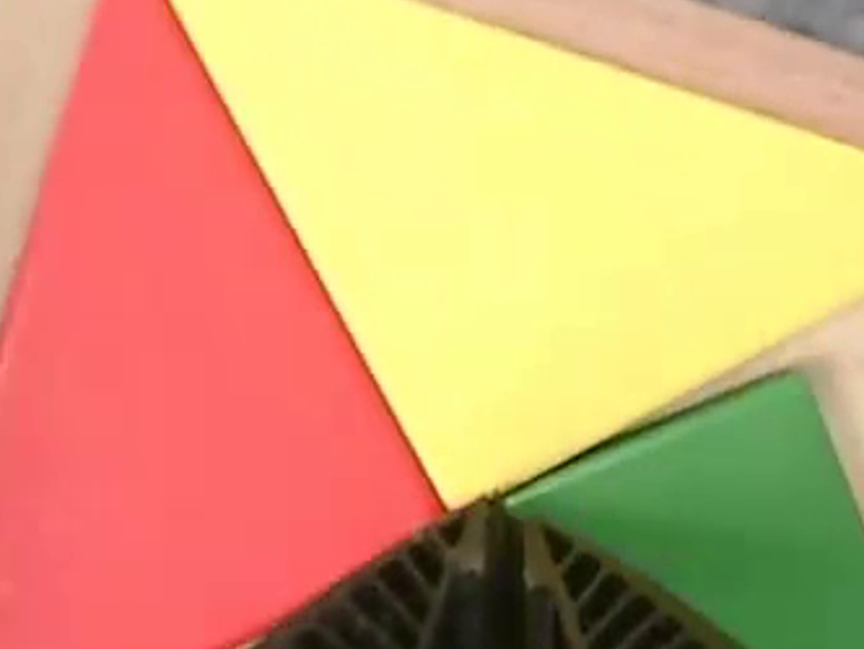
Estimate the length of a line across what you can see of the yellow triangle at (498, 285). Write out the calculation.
True size ~ 4.8 cm
Opposite edges: (433, 482), (575, 56)
Apparent size = sqrt((575 - 433)**2 + (482 - 56)**2) = 449 px
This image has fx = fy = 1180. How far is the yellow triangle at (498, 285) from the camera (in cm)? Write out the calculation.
Depth = focal length * true size / apparent size = 1180 * 4.8 / 449 = 12.6 cm
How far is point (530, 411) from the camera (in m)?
0.126
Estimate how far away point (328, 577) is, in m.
0.126
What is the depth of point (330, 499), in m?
0.126
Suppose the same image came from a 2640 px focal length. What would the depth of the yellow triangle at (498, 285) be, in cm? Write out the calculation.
Depth = focal length * true size / apparent size = 2640 * 4.8 / 449 = 28.2 cm
